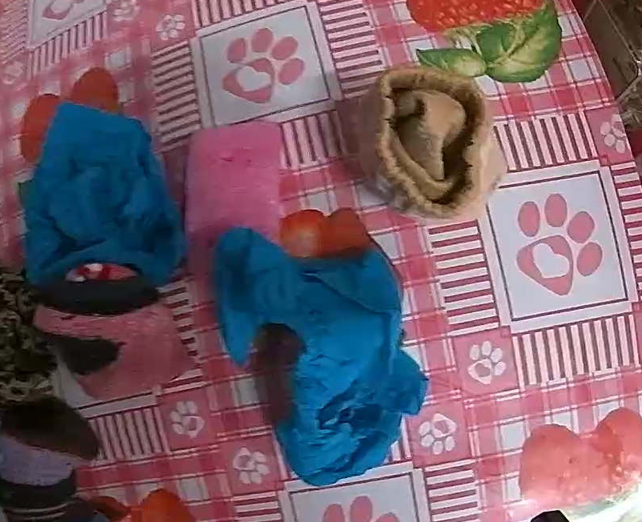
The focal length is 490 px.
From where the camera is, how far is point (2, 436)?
0.641 feet

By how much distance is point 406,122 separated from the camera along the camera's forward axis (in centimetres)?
17.1

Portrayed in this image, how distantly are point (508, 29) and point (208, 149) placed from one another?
0.167m

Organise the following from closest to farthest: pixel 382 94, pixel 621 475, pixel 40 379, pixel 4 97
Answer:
pixel 382 94 → pixel 621 475 → pixel 40 379 → pixel 4 97

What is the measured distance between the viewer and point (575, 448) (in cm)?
20.4

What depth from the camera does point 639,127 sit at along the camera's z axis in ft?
1.220

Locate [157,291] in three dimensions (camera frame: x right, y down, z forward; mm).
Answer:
(-77, 12, 225)

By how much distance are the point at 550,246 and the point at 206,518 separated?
0.222 metres

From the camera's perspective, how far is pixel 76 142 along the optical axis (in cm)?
20.9

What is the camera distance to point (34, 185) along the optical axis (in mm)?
213

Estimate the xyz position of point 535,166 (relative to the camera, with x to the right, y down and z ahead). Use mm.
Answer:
(103, -50, 223)

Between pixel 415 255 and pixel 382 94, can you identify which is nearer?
pixel 382 94

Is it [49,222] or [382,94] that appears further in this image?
[49,222]

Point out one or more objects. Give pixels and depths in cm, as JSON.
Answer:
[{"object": "blue cloth", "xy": [344, 343], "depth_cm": 18.2}, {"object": "rolled tan sock", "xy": [431, 142], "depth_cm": 16.3}]

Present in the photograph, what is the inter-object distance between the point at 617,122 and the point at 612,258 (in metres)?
0.068

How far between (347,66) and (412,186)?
4.19 inches

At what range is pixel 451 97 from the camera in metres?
0.167

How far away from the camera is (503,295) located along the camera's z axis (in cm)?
22.0
